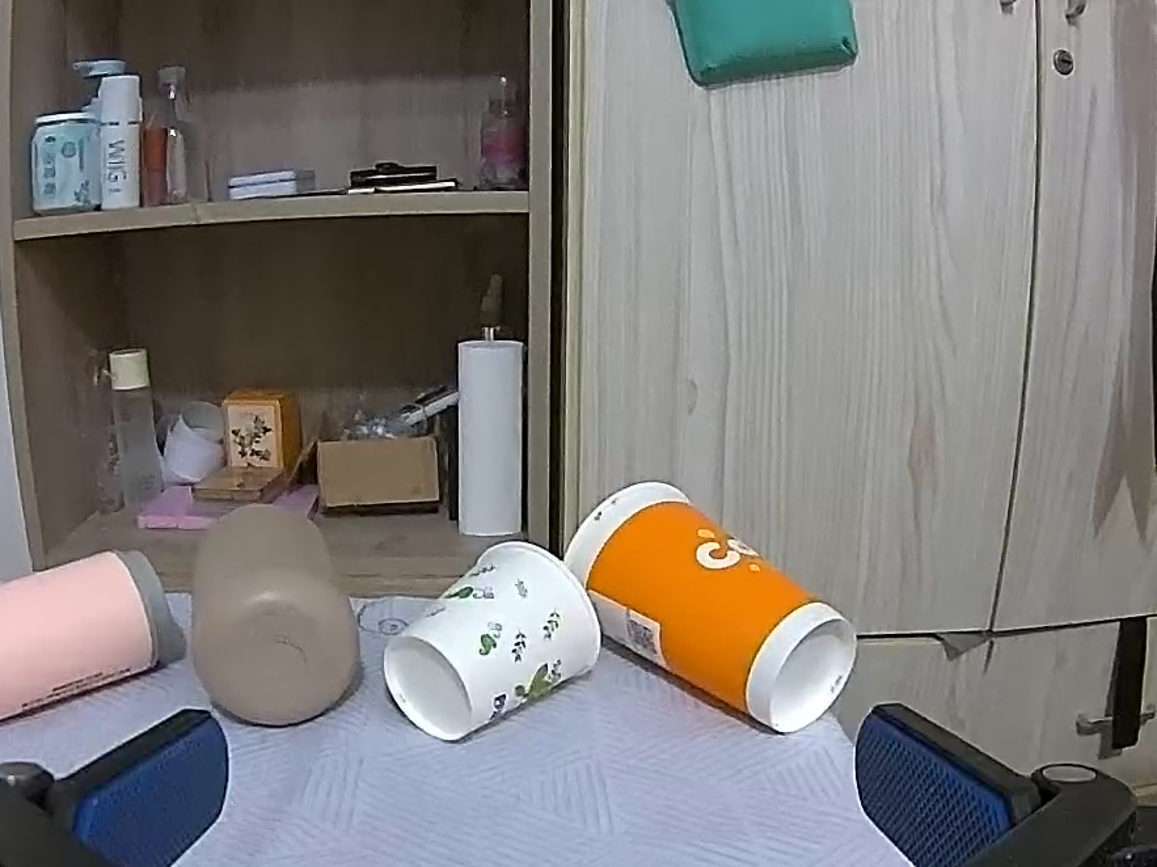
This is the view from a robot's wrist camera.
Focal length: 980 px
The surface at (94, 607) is 4.5 centimeters above the tabletop.
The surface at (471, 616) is 5.2 centimeters above the tabletop.
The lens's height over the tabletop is 22.8 centimeters.
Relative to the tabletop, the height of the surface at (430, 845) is 0.0 centimeters.
